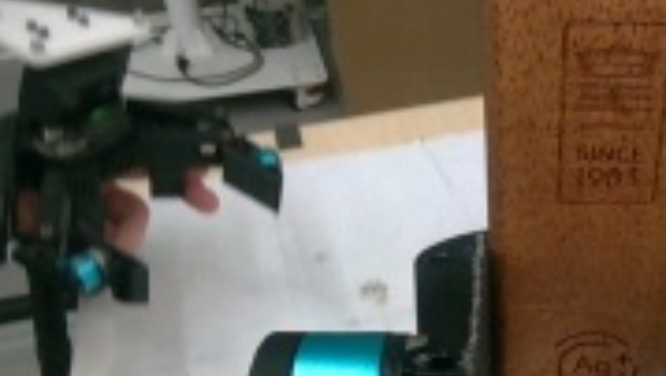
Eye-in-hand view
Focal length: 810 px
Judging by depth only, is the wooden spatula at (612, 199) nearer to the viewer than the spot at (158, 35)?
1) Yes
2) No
1
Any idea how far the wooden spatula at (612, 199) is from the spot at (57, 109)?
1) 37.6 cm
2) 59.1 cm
1
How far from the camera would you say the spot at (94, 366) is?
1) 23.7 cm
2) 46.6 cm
2
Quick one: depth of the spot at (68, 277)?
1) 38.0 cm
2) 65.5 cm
1
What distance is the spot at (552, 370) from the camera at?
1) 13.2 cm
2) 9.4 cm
2
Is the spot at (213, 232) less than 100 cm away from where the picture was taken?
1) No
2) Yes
2
